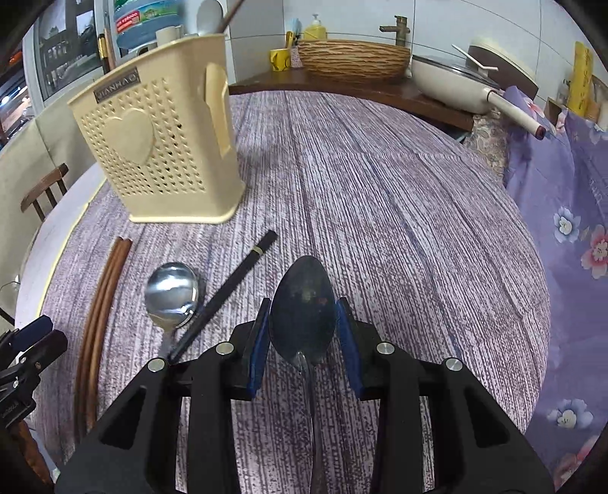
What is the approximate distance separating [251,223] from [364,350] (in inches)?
5.89

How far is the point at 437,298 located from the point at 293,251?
114mm

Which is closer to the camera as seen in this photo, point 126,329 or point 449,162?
point 126,329

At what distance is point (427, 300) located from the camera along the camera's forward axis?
0.146 m

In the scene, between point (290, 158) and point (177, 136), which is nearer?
point (177, 136)

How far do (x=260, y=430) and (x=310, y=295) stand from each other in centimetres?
8.5

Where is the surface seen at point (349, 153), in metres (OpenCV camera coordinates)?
(0.055, -0.112, 0.269)

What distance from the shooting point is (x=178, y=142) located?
0.136 m

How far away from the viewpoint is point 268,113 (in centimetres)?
37.9

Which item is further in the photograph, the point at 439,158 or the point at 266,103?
the point at 266,103

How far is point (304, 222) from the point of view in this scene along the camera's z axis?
198 millimetres

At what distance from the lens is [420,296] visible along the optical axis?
14.8 cm

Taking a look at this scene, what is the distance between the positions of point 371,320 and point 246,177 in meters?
0.193

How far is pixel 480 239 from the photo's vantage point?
179 mm

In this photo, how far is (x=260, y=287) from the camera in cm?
15.9

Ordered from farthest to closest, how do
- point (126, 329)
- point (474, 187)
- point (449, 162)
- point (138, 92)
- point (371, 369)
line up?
point (449, 162)
point (474, 187)
point (126, 329)
point (138, 92)
point (371, 369)

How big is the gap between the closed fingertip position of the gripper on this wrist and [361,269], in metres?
0.058

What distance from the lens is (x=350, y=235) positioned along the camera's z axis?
0.613 feet

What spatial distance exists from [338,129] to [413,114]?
367mm

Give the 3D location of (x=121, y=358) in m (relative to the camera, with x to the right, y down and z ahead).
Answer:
(-0.136, 0.084, 0.117)

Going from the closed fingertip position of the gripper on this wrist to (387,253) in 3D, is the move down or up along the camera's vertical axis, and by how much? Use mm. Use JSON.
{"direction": "up", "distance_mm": 30}

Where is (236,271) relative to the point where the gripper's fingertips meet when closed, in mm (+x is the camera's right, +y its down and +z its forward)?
(-50, -18, 33)

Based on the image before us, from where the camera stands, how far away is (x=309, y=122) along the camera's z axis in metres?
0.340

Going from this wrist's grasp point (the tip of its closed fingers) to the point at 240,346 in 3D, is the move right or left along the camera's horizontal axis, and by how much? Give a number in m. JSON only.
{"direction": "left", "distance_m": 0.026}

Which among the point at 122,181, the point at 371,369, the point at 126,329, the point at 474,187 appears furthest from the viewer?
the point at 474,187

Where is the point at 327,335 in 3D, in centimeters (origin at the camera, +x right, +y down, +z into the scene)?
(1.1, 4.5, 11.0)

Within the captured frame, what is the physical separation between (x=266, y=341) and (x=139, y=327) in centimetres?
11.3
